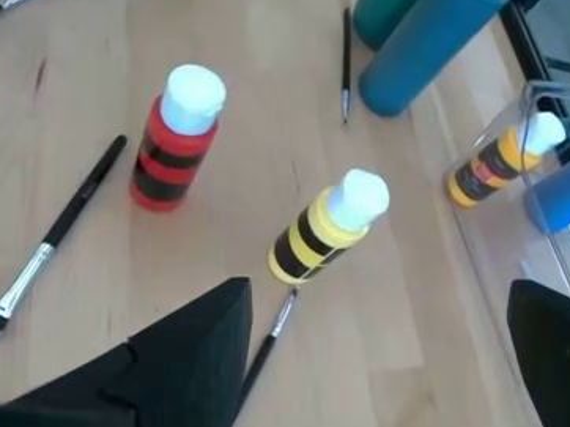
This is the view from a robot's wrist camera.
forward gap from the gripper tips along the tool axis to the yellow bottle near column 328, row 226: 15.6 cm.
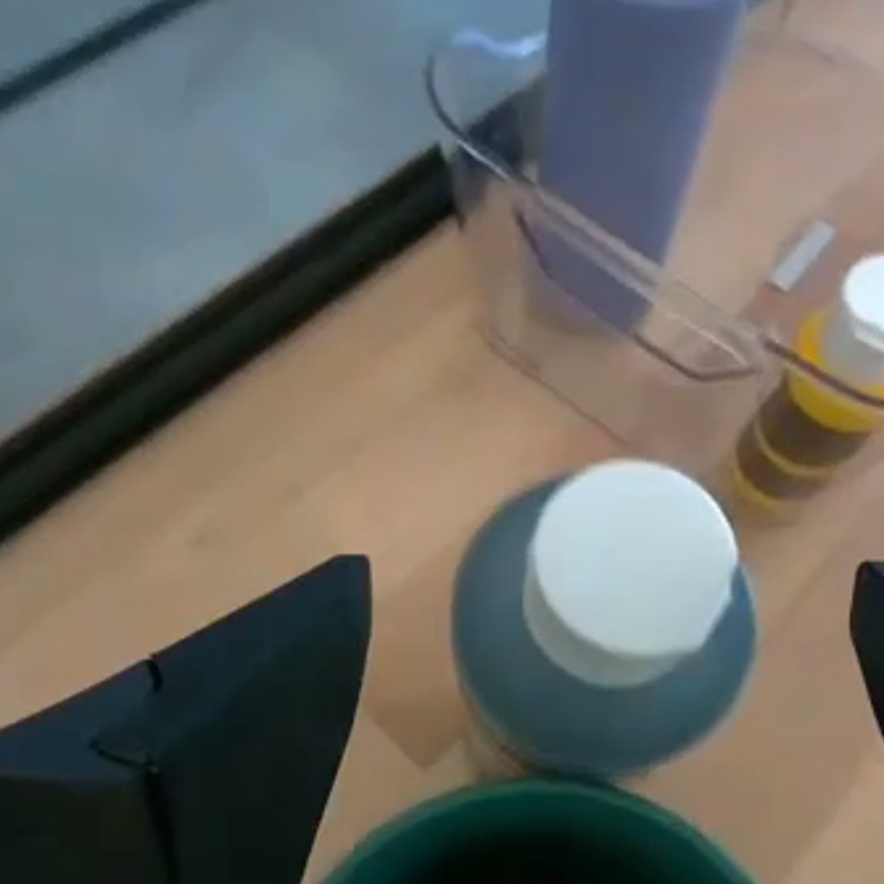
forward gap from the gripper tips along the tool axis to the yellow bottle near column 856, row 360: 11.2 cm.
